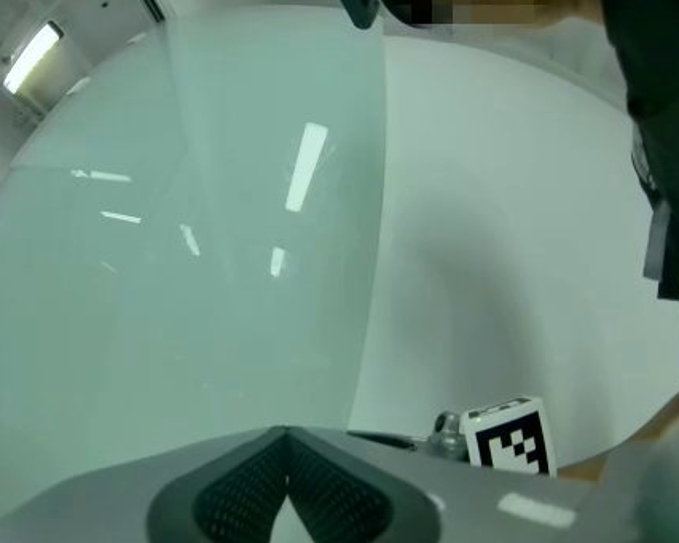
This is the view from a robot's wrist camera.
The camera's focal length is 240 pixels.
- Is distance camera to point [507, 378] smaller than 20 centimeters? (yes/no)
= No.
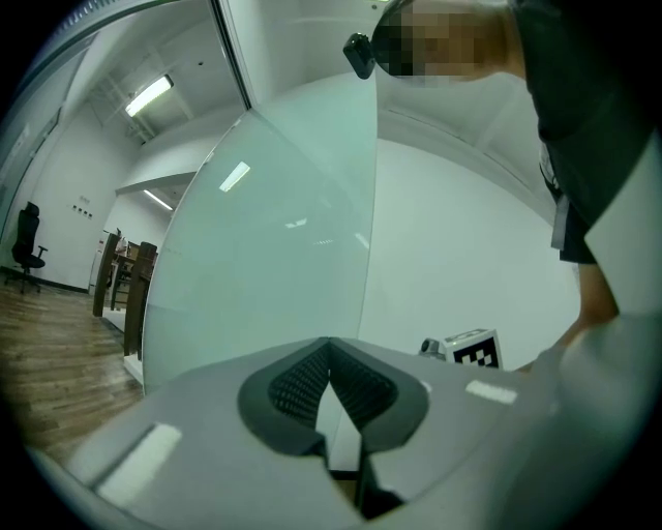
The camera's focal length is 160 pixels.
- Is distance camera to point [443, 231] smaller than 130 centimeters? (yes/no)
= Yes.
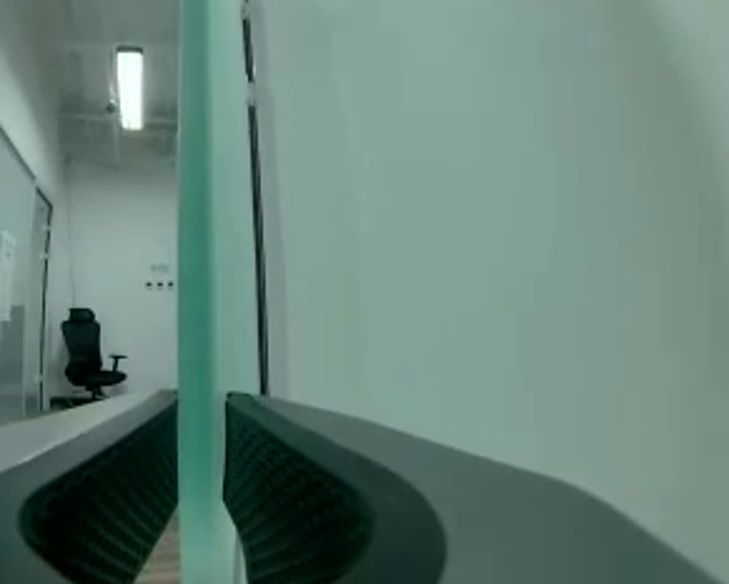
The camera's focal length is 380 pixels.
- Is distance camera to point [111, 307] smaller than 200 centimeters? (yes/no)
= No.
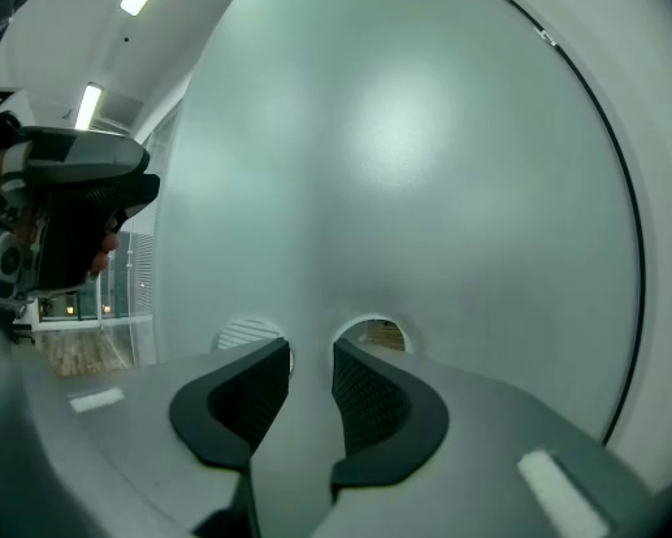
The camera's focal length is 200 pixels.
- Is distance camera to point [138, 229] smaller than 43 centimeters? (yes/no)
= No.
